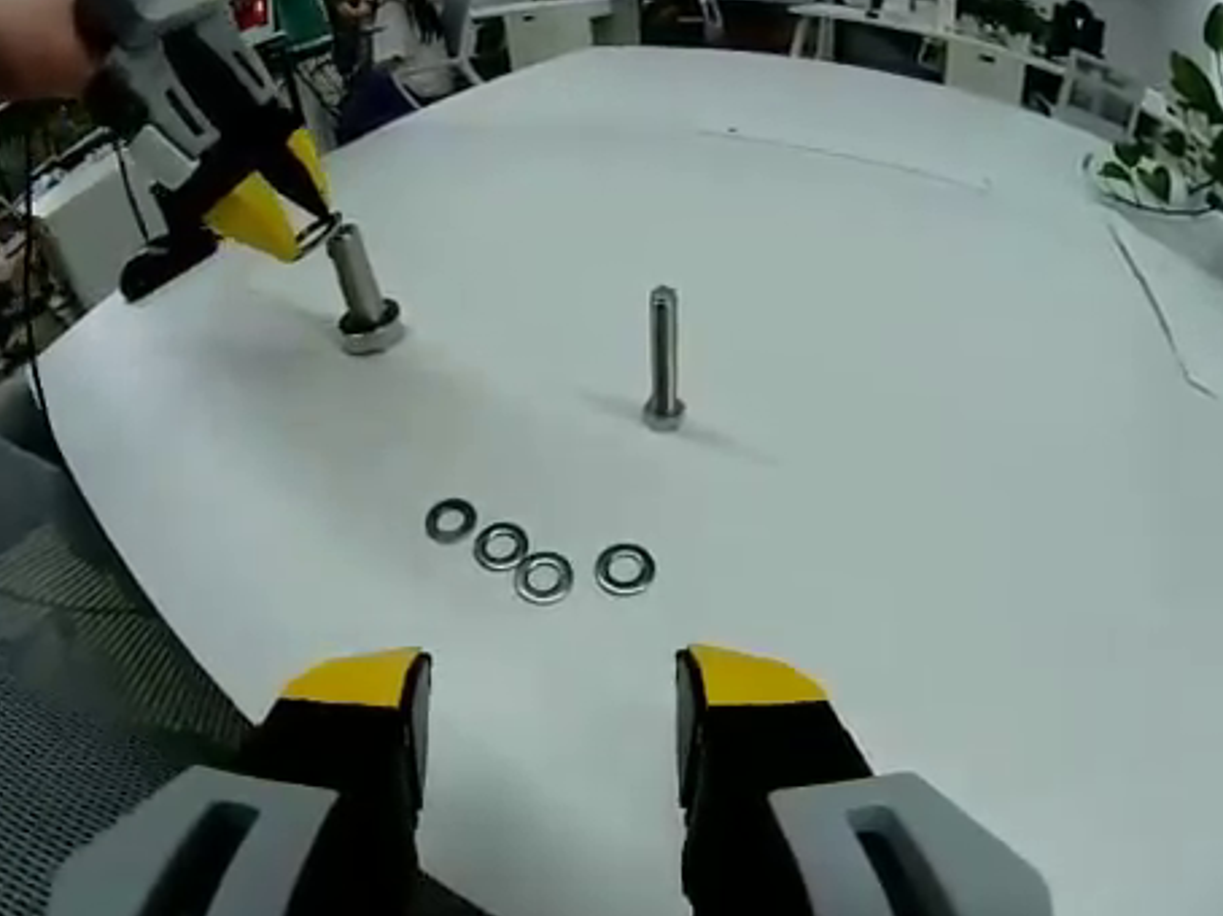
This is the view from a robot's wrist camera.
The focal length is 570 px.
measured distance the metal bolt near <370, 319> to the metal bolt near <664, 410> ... 16 cm
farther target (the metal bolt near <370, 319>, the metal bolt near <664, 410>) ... the metal bolt near <370, 319>
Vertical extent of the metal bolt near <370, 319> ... 6 cm
